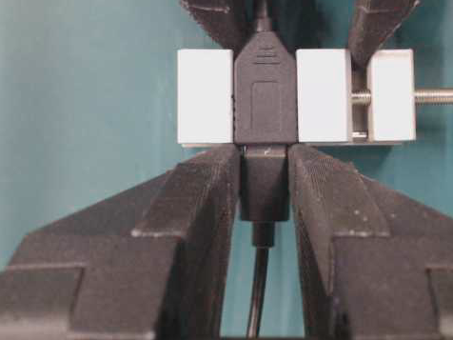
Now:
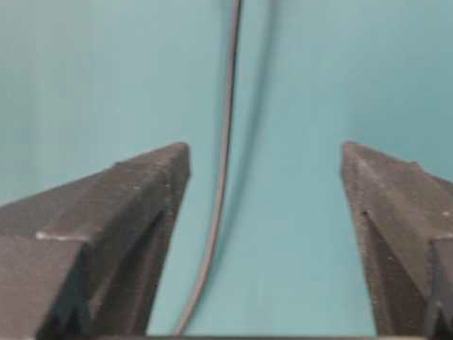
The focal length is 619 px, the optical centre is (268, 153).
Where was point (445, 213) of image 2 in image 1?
on the gripper
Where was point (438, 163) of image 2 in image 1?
out of view
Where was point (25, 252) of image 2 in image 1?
on the gripper
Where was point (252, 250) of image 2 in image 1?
out of view
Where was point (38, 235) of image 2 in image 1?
on the gripper
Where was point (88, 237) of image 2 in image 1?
on the gripper
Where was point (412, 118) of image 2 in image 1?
out of view
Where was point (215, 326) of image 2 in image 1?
out of view
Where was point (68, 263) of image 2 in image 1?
on the gripper
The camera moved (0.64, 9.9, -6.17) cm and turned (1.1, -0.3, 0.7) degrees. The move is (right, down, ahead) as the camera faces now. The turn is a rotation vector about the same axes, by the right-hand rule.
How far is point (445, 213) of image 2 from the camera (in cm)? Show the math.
Same point in image 1: it moves with the camera, so can't triangulate
Depth ≈ 9.1 cm
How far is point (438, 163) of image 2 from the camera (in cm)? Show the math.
Same point in image 1: out of view, so can't triangulate
Depth ≈ 22.6 cm
